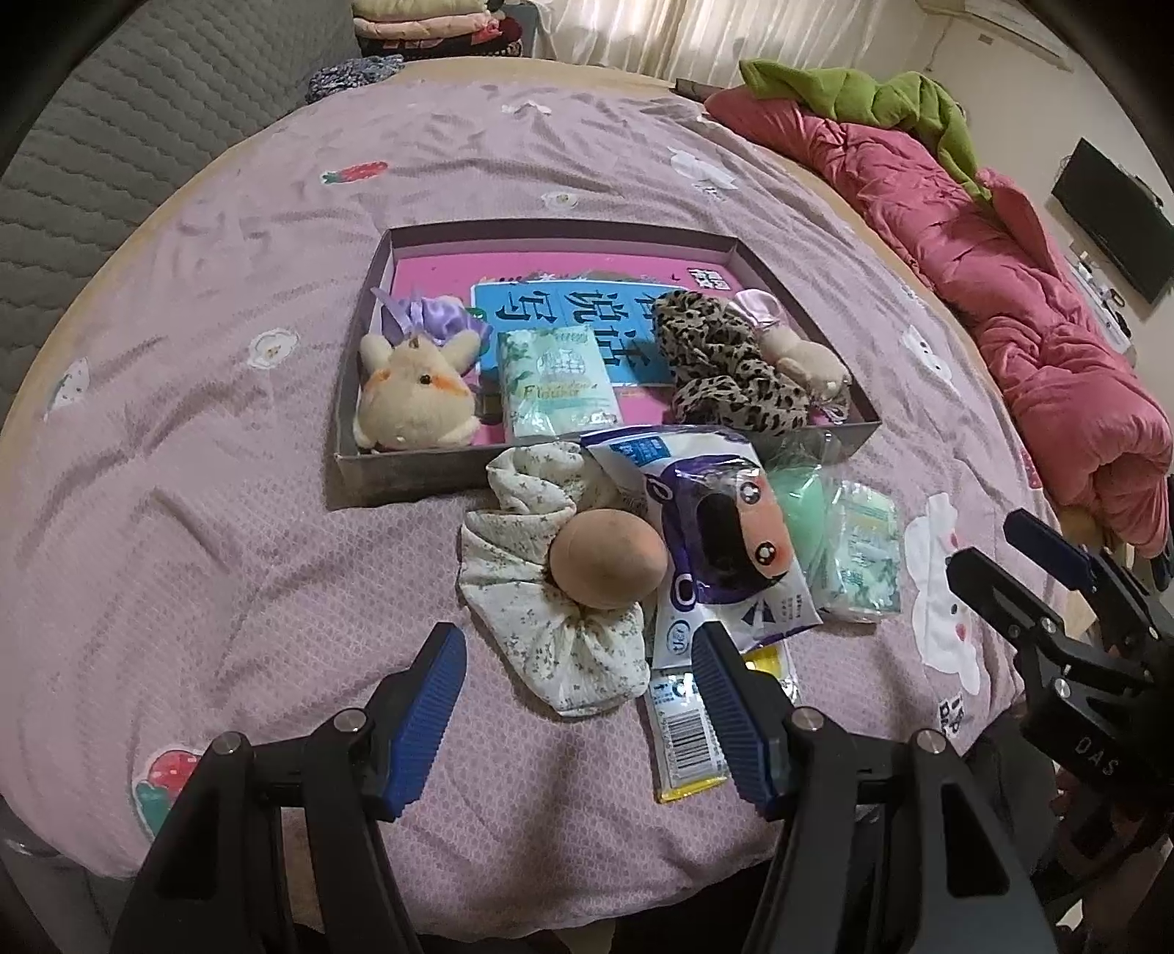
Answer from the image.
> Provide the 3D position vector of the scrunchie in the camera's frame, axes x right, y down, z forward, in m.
(-0.015, 0.040, 0.173)
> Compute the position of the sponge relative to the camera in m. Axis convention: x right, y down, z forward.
(0.008, 0.016, 0.159)
